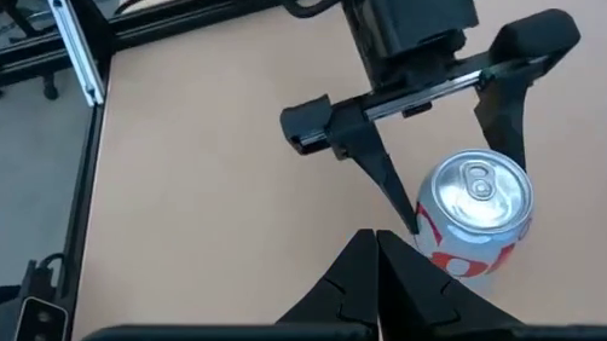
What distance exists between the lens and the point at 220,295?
1.107 ft

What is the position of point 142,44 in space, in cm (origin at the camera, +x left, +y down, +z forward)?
(24.3, -19.2, 62.1)

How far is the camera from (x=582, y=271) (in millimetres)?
277

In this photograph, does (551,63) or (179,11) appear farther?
(179,11)

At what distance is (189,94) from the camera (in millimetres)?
522

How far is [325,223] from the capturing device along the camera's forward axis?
1.177 feet

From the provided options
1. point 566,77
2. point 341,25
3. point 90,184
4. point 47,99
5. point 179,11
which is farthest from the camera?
point 47,99

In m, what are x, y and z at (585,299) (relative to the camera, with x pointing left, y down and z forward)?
(-0.206, 0.094, 0.264)

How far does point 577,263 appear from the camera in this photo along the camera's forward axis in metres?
0.282

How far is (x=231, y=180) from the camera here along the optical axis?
0.416 m

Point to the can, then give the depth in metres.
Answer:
(477, 213), 0.200 metres

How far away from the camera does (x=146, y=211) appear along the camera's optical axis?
416 mm

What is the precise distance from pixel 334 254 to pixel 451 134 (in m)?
0.174

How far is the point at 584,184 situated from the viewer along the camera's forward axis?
32.2 cm

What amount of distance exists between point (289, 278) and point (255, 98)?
9.56 inches

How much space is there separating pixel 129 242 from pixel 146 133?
151 mm

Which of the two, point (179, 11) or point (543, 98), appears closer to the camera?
point (543, 98)

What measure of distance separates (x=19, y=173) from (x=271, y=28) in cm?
173.5
